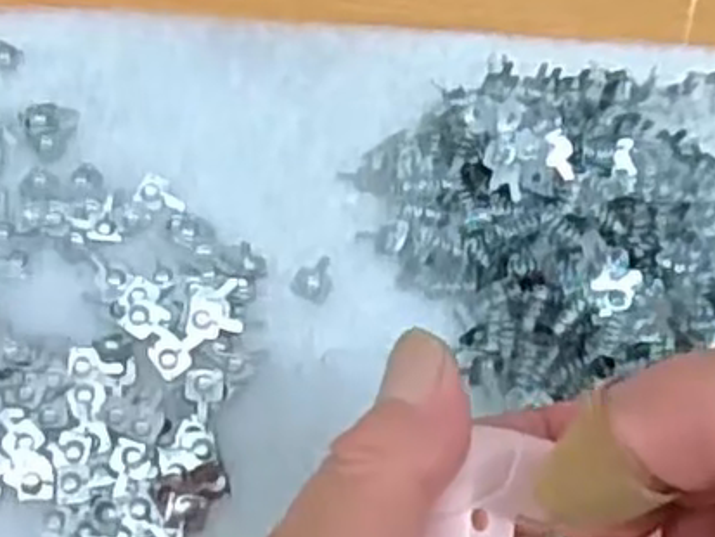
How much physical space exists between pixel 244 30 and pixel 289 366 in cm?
11.0

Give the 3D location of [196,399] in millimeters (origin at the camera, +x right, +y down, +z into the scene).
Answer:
(-42, 34, 280)

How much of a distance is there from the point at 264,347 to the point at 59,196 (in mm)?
73

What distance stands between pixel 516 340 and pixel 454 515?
96 millimetres

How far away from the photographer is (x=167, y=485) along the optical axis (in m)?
0.269

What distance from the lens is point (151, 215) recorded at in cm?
30.0

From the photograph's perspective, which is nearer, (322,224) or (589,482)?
(589,482)

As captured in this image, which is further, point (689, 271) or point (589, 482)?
point (689, 271)

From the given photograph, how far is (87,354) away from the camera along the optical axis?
0.921 feet

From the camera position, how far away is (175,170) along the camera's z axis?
1.012ft

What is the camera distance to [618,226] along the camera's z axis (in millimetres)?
292

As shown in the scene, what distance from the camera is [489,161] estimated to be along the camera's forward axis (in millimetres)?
300

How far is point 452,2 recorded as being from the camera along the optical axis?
1.180ft

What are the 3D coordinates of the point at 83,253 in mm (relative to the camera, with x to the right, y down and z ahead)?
(-76, -4, 294)

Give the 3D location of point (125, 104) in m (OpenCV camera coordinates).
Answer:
(-0.069, -0.049, 0.317)

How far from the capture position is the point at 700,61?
1.137 feet

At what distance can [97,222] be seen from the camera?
0.298 metres

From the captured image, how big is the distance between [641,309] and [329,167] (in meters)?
0.095

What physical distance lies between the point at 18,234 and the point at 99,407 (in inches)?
2.22

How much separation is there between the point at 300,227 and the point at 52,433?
0.089 metres
